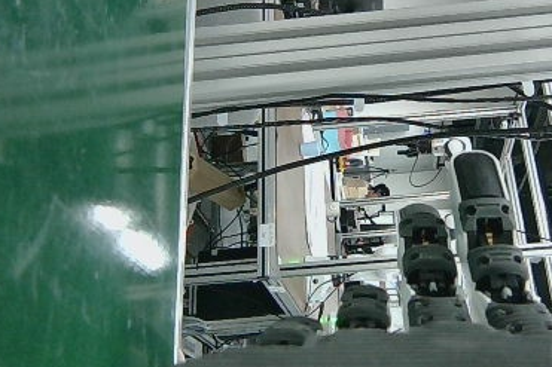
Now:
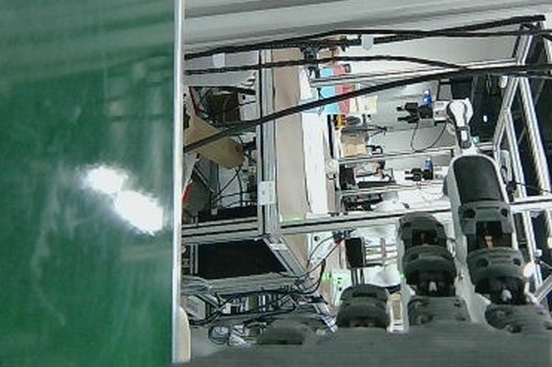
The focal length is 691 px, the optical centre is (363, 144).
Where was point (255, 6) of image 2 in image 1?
[261, 71]
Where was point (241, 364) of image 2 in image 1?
on the gripper
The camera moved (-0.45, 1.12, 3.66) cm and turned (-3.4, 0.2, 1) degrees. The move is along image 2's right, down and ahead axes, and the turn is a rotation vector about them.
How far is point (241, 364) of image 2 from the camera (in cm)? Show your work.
In image 1: it moves with the camera, so can't triangulate
Depth by eye ~ 9.8 cm
